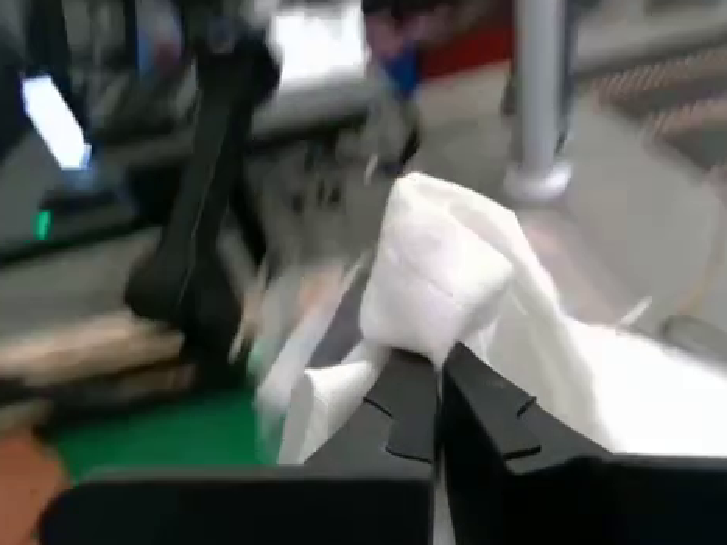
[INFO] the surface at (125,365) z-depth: 23.7 inches.
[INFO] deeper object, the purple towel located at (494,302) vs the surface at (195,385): Purple towel not visible.
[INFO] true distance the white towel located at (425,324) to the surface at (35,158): 48.0 inches.
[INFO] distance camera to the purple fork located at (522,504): Not found.
